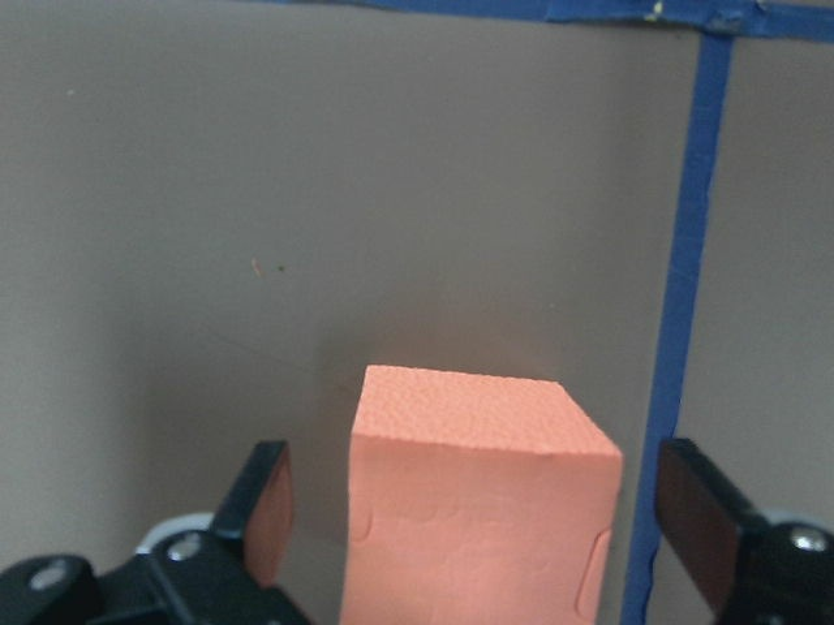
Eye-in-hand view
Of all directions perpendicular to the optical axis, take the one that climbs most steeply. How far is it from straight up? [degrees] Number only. 81
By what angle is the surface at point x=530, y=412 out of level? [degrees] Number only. 89
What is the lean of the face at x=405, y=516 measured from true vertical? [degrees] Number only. 89
